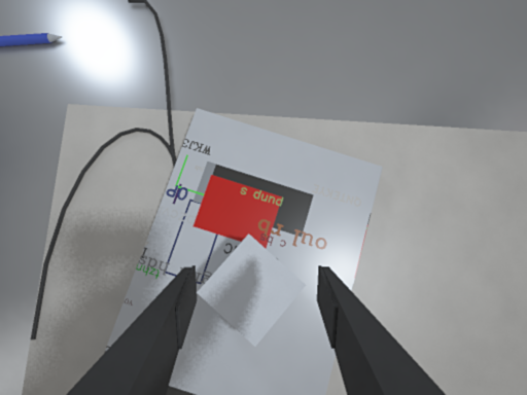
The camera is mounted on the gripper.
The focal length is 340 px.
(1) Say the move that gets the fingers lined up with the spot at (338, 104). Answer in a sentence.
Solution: Relative to where the gripper currently aims, the spot at (338, 104) lies 3in right and 3in up.
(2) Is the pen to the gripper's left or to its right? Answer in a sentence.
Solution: Relative to the gripper, the pen is on the left.
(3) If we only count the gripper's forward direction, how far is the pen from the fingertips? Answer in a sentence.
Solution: The forward offset of the pen from the gripper's fingertips along the approach axis is 8in.
